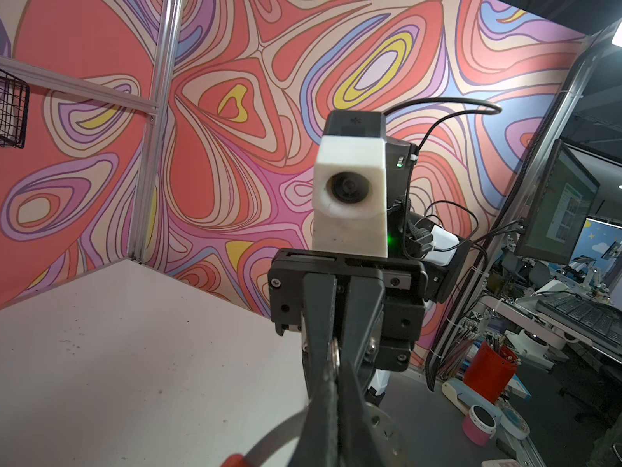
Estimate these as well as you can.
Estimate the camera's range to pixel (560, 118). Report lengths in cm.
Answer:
56.2 centimeters.
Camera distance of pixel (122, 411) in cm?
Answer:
49.1 centimeters.
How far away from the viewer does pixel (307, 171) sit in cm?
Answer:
75.1 centimeters.
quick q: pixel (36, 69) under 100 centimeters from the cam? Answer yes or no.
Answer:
Yes.
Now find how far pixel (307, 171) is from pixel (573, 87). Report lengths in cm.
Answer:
66.3 centimeters.
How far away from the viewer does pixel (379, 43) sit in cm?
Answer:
63.6 centimeters.
